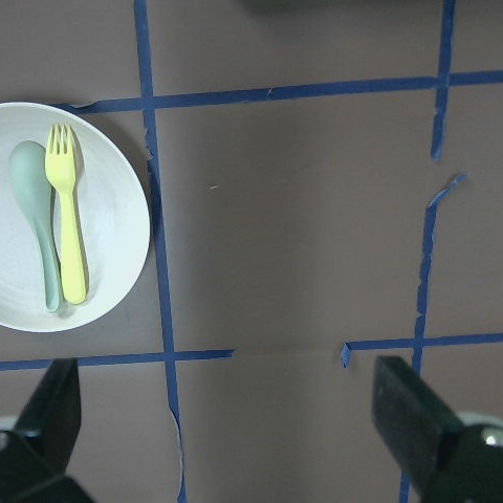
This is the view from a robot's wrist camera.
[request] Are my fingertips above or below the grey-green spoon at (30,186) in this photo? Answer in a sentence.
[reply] In the photo, the fingertips are below the grey-green spoon at (30,186).
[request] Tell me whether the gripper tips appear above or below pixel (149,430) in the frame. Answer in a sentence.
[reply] The gripper tips appear above pixel (149,430) in the frame.
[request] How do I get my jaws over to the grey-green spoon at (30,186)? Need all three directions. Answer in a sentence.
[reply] I'd say 15.0 cm left, 3.9 cm up and 26.1 cm forward.
